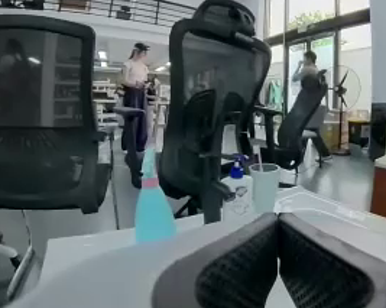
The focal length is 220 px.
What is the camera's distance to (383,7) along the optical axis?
207.6 cm

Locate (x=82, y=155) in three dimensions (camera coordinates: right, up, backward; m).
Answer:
(-0.385, -0.014, -0.796)

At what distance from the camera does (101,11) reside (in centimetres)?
473.1

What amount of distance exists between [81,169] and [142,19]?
5520mm

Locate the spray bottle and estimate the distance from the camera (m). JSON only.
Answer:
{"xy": [155, 212], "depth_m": 0.435}

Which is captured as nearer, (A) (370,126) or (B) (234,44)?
(B) (234,44)

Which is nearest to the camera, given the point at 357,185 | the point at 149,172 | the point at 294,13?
the point at 149,172

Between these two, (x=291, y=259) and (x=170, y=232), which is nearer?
(x=291, y=259)

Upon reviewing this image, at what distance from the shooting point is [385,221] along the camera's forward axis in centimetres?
40.3

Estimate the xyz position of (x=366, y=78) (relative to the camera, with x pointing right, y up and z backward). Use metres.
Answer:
(3.041, 1.282, -2.887)

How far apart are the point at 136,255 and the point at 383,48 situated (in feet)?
13.310

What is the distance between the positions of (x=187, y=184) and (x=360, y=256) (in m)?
0.799

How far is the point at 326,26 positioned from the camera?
338.9cm

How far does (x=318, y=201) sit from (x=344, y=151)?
10.706ft

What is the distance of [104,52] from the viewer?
17.549 feet

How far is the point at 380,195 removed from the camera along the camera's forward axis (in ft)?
2.929

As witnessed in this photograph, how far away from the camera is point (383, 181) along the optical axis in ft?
2.828

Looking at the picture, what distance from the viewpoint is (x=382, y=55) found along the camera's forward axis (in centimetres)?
235.8
